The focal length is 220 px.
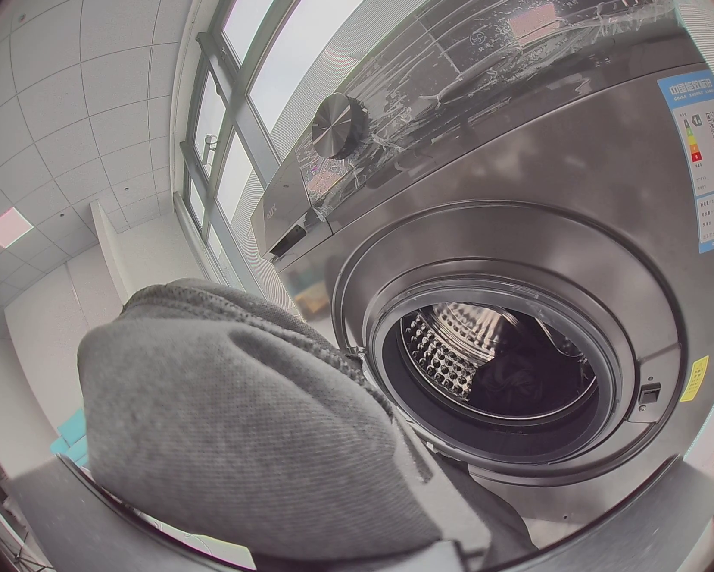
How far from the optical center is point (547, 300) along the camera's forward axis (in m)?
0.14

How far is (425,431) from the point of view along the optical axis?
1.163 ft

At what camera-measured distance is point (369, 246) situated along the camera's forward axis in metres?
0.23

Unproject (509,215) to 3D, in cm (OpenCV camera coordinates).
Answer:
(10.8, -4.9, 13.4)

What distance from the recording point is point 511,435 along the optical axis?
0.28 meters

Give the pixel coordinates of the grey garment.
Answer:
[248,434]

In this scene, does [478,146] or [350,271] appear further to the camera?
[350,271]

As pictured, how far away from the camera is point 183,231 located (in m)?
2.76

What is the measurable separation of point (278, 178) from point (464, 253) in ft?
0.84

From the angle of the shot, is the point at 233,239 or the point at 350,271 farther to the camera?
the point at 233,239

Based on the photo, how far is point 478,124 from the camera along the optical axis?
0.370 ft

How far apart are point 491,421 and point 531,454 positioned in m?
0.10

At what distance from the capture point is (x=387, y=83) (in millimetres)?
133

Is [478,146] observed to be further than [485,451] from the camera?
No

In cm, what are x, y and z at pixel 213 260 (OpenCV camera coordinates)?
(-200.6, -35.0, 278.9)

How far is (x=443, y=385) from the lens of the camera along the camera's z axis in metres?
0.42

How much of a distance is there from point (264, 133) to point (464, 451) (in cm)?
175.0

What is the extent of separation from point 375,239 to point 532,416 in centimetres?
37.8
